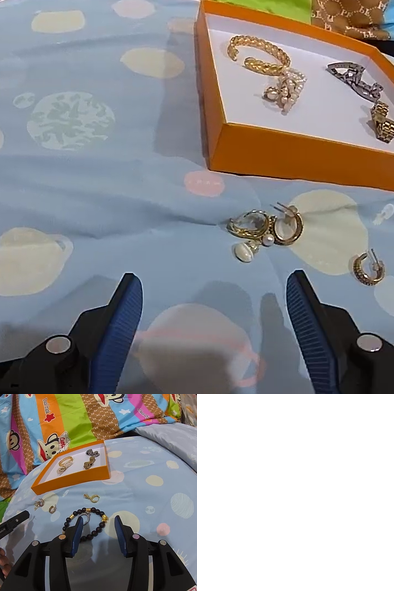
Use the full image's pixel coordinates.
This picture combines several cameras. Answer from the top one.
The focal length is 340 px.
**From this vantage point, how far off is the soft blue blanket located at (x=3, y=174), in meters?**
0.150

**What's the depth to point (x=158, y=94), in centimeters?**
21.4

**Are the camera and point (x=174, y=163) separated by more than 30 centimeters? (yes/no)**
No

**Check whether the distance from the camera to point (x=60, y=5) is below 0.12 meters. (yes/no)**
No

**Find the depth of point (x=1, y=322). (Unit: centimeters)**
10.8

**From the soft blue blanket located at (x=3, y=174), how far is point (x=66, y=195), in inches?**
1.5

